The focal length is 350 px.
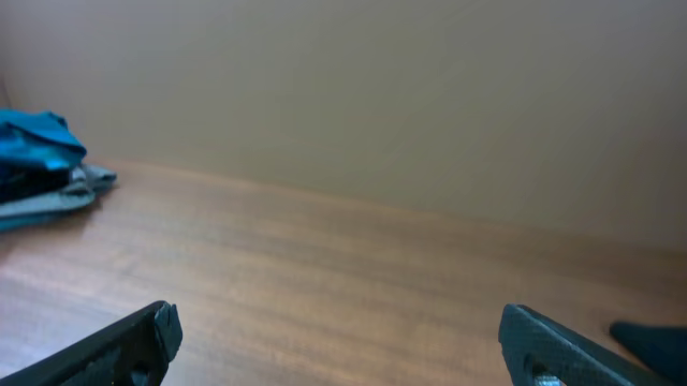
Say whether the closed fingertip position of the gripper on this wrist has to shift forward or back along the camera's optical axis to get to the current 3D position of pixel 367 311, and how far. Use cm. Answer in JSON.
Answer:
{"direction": "forward", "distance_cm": 28.4}

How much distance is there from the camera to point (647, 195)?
51.4 cm

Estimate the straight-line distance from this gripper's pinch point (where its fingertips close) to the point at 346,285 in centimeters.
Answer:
33.2

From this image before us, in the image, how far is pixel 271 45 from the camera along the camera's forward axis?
59.5cm

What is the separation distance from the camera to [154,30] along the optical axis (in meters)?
0.65

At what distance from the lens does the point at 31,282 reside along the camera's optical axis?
0.39 m

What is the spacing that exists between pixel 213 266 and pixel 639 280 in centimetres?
55.9

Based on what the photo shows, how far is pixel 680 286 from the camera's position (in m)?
0.45

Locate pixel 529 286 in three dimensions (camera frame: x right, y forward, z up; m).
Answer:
(0.238, 0.434, -0.119)

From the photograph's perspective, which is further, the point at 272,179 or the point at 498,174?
the point at 272,179

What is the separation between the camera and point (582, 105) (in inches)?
19.48

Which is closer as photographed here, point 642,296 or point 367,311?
point 367,311

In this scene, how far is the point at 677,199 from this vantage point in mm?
505

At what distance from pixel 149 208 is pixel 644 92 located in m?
0.75

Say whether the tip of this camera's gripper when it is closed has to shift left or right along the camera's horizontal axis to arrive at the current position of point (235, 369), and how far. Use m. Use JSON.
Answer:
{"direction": "left", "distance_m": 0.092}

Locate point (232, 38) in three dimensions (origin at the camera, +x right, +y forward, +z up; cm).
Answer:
(-19.0, 61.1, 27.1)

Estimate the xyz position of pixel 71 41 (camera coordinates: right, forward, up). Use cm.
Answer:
(-55.7, 71.4, 31.2)

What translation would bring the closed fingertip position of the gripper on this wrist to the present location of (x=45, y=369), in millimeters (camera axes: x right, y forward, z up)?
(-49, -37, 5)

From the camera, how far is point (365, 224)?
0.56 metres

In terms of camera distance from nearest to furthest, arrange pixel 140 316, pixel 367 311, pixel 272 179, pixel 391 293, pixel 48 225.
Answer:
pixel 140 316, pixel 367 311, pixel 391 293, pixel 48 225, pixel 272 179

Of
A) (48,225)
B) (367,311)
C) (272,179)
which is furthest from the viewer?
(272,179)

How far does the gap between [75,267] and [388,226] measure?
42.4cm

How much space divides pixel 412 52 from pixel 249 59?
0.936ft

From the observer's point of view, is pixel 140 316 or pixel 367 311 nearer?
pixel 140 316

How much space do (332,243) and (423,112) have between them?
25.8cm

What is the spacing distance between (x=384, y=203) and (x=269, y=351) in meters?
0.37

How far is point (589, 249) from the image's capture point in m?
0.53
